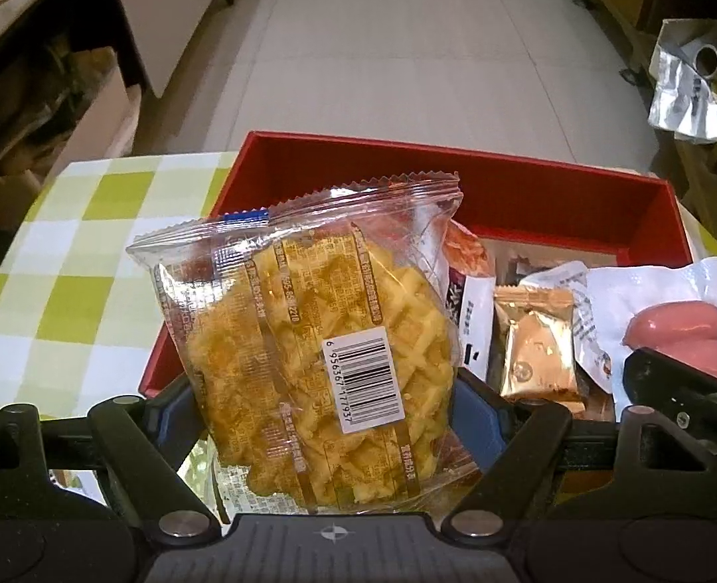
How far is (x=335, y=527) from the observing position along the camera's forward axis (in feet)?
0.202

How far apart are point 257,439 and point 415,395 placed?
4.4cm

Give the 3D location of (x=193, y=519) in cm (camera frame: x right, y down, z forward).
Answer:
(-2.3, 3.2, 6.2)

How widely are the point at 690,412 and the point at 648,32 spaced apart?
989 mm

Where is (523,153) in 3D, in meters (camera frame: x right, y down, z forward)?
(0.274, -0.224, 0.768)

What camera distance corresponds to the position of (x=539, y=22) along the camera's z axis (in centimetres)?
101.1

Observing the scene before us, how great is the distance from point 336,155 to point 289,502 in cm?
22.8

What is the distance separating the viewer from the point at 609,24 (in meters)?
1.022

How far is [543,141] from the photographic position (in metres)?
0.783

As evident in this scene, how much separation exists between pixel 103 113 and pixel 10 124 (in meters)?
0.131

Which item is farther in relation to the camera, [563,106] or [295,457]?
[563,106]

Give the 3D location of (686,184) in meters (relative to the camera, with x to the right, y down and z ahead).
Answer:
(0.559, -0.171, 0.698)

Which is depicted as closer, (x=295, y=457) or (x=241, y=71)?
(x=295, y=457)

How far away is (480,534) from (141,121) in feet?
3.091

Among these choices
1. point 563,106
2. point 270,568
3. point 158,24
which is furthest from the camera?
point 563,106

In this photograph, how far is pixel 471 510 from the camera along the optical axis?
0.215ft

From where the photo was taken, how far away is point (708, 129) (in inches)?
22.67

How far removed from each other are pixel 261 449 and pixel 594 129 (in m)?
0.881

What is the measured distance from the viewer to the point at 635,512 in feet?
0.193

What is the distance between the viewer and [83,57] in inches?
21.61

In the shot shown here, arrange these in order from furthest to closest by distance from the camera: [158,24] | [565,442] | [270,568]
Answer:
[158,24] → [565,442] → [270,568]

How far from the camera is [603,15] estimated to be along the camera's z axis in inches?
41.29

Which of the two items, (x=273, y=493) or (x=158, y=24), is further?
(x=158, y=24)
